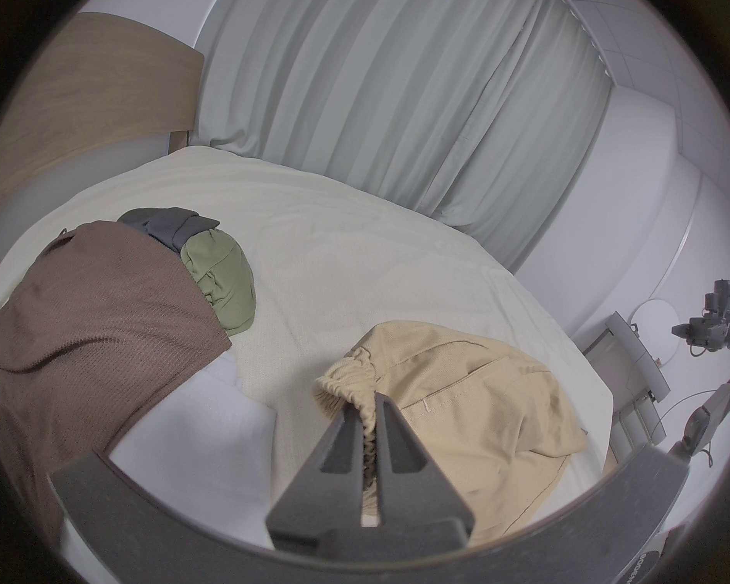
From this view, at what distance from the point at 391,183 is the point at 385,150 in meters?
0.20

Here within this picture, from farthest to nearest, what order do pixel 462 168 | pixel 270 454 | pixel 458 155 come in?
1. pixel 462 168
2. pixel 458 155
3. pixel 270 454

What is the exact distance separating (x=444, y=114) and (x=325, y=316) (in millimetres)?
1296

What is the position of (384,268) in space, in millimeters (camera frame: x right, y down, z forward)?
(39, -48, 403)

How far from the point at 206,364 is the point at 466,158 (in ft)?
4.74

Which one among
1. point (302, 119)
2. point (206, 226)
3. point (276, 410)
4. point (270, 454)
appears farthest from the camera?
point (302, 119)

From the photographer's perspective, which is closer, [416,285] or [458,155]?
[416,285]

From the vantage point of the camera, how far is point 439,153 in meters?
1.02

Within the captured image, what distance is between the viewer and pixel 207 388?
115mm

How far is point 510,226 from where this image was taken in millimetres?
1441

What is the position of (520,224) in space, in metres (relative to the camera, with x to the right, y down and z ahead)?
(1.353, -0.590, 1.424)

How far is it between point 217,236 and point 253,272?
0.07 m

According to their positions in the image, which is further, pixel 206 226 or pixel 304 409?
pixel 206 226

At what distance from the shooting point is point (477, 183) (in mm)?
1150

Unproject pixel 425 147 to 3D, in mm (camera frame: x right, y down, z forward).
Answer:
(351, -844, 987)

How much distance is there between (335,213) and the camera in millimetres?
549

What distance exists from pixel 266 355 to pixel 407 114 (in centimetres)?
124.0

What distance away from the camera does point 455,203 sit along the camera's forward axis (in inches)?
49.16

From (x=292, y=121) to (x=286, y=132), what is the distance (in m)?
0.06

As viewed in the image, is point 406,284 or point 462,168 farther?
point 462,168

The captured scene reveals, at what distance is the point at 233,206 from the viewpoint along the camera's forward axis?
357 mm

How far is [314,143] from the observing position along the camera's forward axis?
2.810 ft

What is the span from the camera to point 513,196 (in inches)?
49.13
